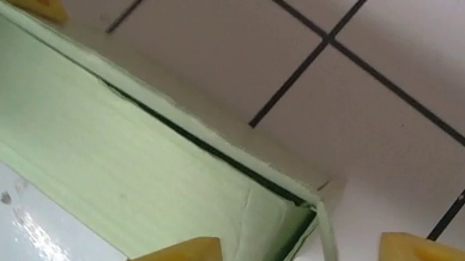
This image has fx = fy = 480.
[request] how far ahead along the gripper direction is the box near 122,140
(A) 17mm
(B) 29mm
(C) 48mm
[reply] (C) 48mm
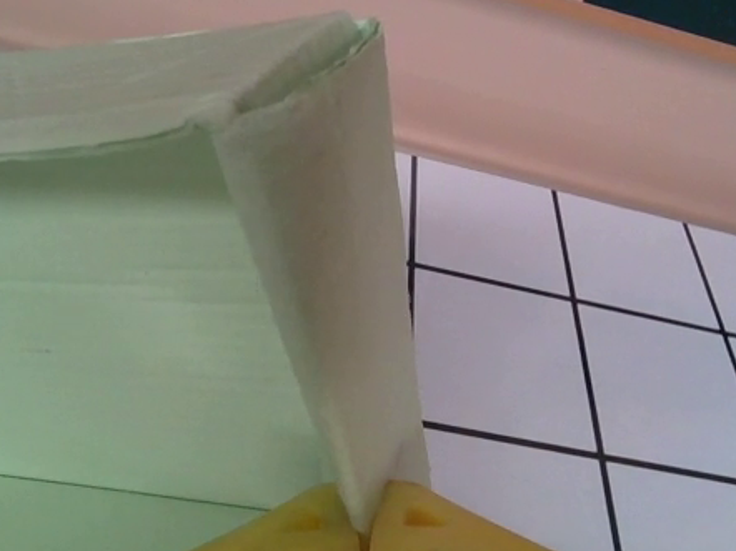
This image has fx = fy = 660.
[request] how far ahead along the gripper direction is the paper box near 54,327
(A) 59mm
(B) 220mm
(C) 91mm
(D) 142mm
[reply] (A) 59mm
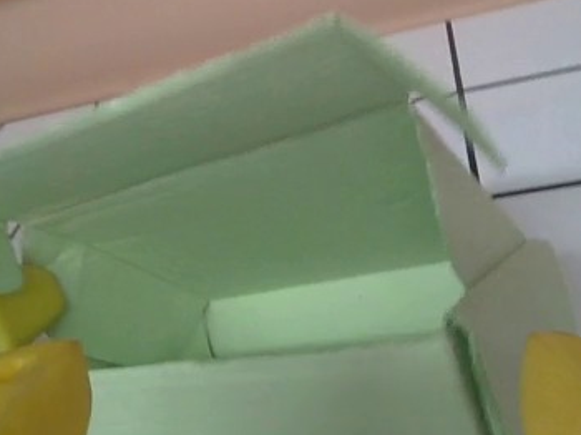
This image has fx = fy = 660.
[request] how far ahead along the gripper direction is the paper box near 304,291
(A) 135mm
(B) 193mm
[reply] (A) 135mm
